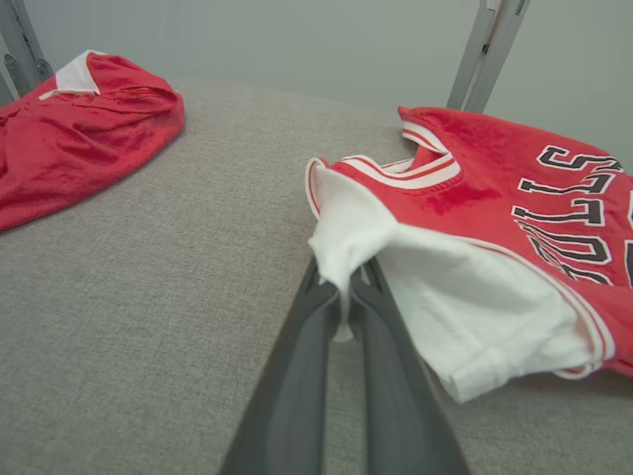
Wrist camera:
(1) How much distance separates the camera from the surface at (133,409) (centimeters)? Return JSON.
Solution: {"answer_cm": 15.0}
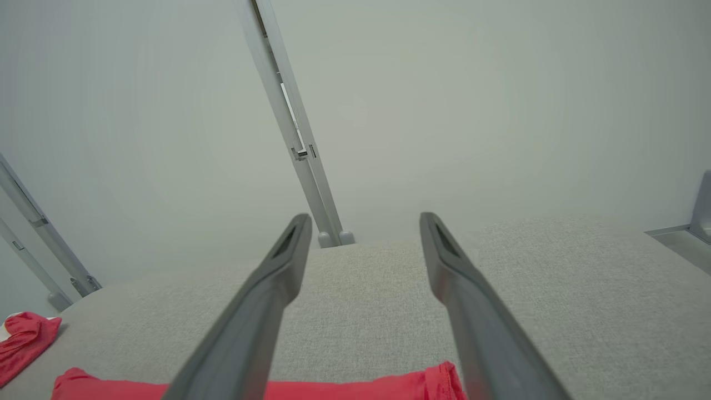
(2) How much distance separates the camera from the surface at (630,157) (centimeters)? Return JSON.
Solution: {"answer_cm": 63.2}
